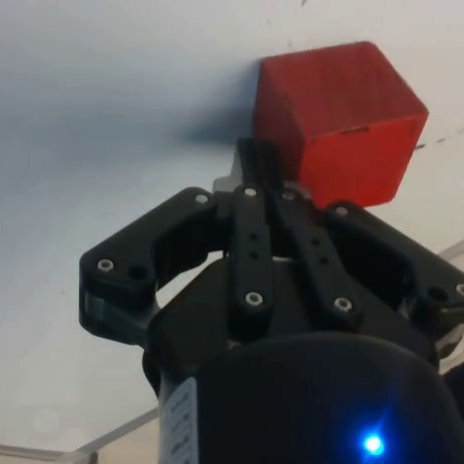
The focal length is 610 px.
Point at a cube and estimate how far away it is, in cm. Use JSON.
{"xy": [336, 118], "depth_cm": 22.0}
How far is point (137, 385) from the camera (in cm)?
48.9
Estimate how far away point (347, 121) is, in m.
0.22
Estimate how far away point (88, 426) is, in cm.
53.3
